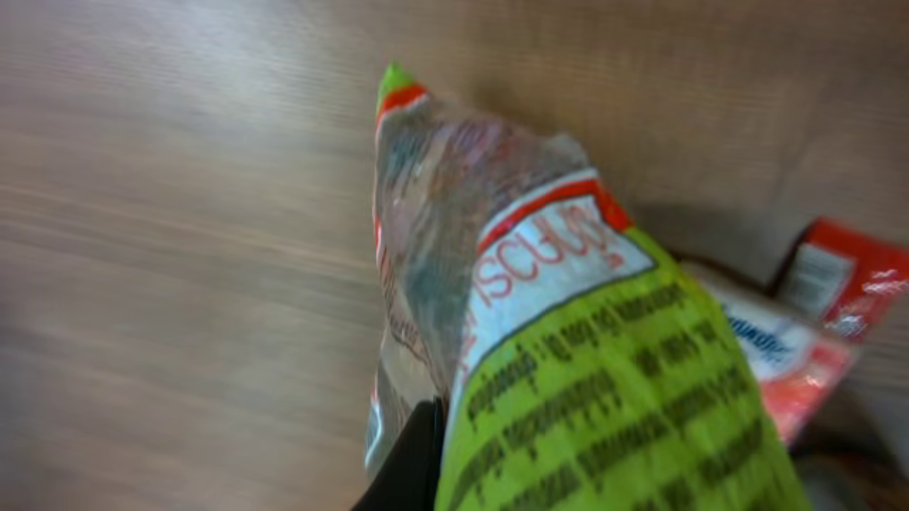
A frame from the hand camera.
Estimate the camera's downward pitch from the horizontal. Approximately 70°
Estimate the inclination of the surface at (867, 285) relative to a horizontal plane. Approximately 3°
